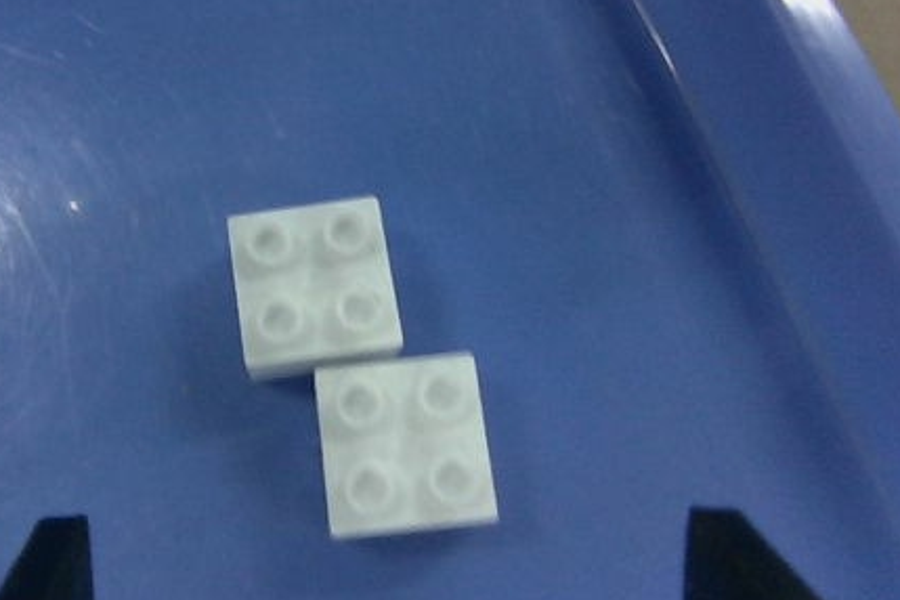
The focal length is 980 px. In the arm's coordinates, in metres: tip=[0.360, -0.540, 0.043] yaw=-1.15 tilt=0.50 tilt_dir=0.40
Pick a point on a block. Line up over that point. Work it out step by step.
Block: at (401, 420)
Where the gripper would land: (372, 543)
Offset right in the picture ≈ 0.006 m
Offset up in the picture ≈ 0.023 m
Picture right, in the arm's axes = (cos(yaw), sin(yaw)) = (cos(-1.15), sin(-1.15)) = (0.408, -0.913)
Picture up, in the arm's axes = (-sin(yaw), cos(yaw)) = (0.913, 0.408)
Move = offset right × picture right + offset up × picture up = 0.006 × (0.408, -0.913) + 0.023 × (0.913, 0.408) = (0.023, 0.004) m
New position = tip + move = (0.360, -0.540) + (0.023, 0.004) = (0.383, -0.536) m
Distance to move = √(0.023² + 0.004²) = 0.023 m
Lined up before moving (within 0.02 m)? 0.023 ≥ 0.02, so no
